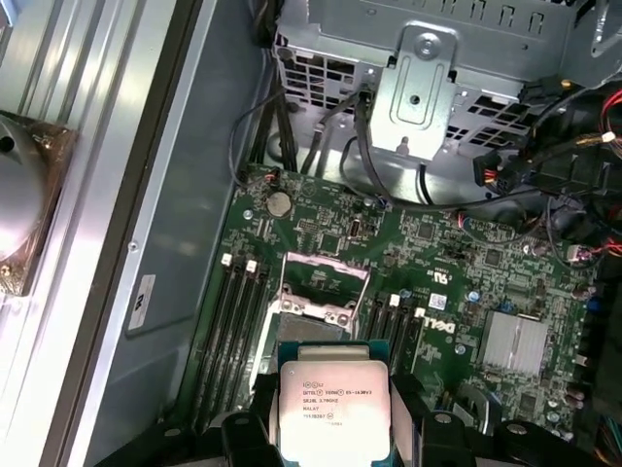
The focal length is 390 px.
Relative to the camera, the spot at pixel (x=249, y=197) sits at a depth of 324 millimeters.
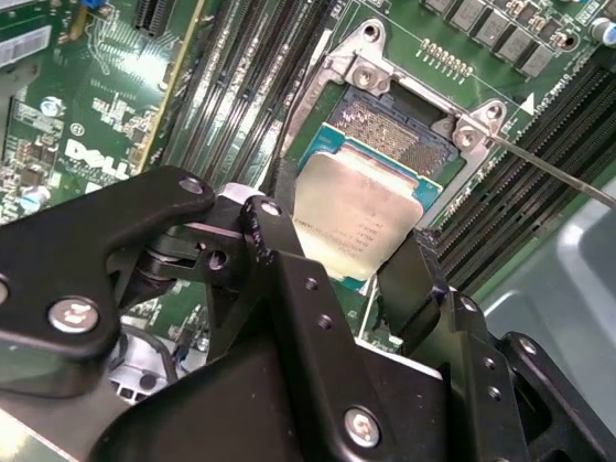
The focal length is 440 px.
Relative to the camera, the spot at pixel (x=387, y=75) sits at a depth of 154 millimeters.
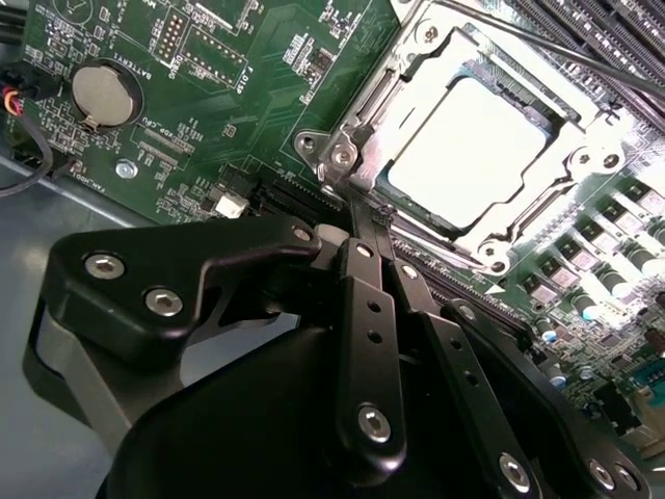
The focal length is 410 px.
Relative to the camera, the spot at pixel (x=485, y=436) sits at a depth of 69 millimeters.
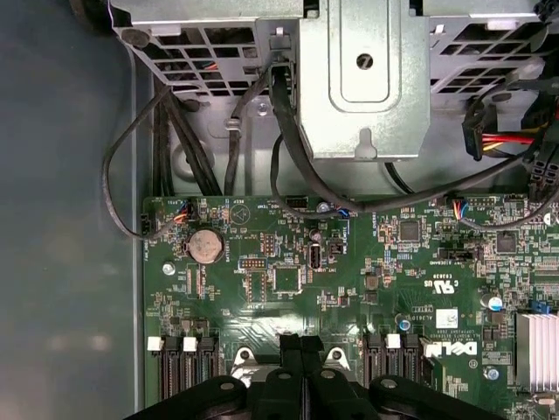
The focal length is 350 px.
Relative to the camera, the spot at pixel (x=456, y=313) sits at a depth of 207 millimeters.
